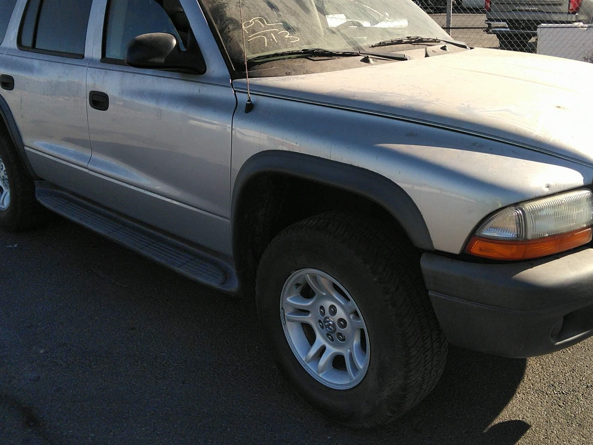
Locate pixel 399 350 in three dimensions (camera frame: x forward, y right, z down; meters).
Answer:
(2.52, 0.38, 0.47)

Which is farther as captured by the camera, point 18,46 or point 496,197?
point 18,46

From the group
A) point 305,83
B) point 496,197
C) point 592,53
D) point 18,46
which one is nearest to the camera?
point 496,197

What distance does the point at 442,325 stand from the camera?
243cm

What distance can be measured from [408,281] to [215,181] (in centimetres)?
113

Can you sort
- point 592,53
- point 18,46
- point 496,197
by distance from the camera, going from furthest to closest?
point 592,53 → point 18,46 → point 496,197

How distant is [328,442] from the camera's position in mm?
2816

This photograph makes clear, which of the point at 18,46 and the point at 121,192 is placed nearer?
the point at 121,192

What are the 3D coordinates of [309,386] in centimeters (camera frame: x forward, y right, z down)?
(296, 6, 70)

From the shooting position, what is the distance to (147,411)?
305 cm

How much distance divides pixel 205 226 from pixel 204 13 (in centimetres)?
103

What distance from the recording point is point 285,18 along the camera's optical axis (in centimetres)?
343

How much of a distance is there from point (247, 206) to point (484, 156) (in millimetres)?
1165

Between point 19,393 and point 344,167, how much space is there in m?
1.85

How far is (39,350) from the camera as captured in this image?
357 cm

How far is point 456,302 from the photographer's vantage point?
7.69 feet

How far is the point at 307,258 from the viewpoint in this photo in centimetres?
273

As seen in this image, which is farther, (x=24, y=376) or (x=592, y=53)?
(x=592, y=53)

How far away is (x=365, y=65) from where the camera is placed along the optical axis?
3.28m

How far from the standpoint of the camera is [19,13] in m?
4.60

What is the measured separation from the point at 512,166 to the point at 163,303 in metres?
2.39

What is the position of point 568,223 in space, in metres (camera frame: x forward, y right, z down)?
(2.30, 0.93, 0.00)

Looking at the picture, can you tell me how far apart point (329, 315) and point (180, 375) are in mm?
889
